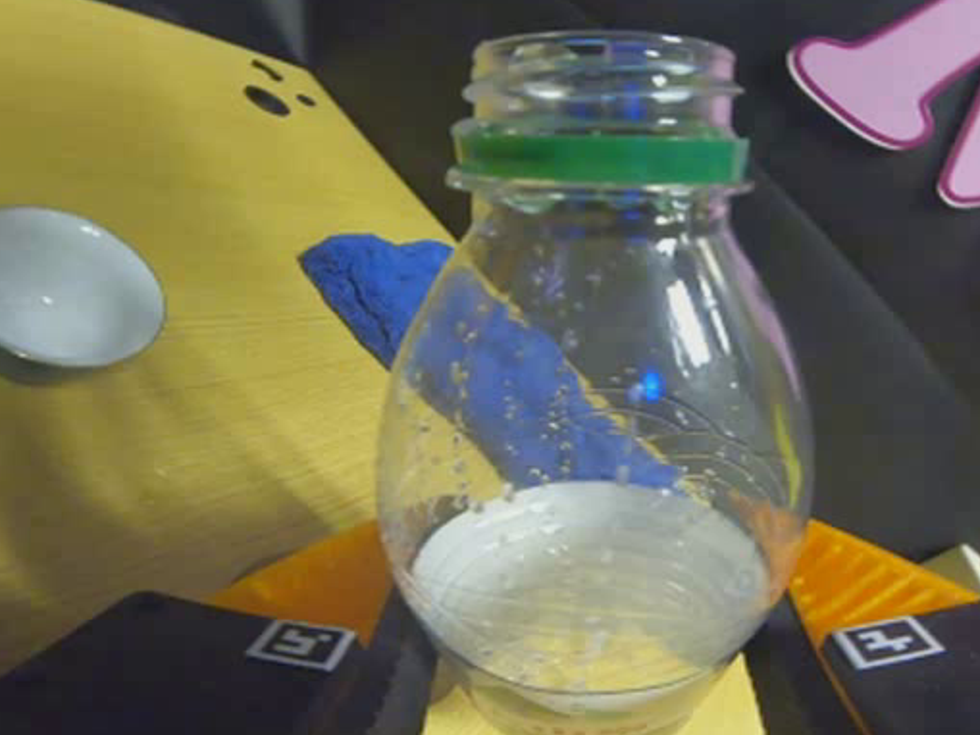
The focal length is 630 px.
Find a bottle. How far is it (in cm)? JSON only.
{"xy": [597, 403], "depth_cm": 7.8}
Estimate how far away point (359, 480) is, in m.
0.256
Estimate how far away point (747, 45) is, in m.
0.471
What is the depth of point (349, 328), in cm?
33.5
